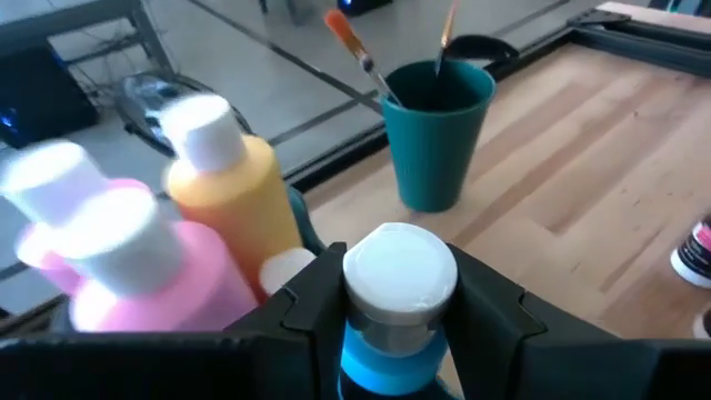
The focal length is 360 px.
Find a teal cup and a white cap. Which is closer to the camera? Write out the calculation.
Teal cup: pixel (433, 126), depth ≈ 23.5 cm
White cap: pixel (401, 265), depth ≈ 8.2 cm
Comparison: 8.2 < 23.5
Closer to the camera: white cap
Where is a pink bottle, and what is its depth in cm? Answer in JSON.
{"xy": [167, 285], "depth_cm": 11.1}
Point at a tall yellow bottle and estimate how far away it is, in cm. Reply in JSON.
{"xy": [226, 188], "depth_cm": 14.6}
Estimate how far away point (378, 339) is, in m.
0.084
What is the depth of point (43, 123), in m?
2.140
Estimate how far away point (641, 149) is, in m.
0.344
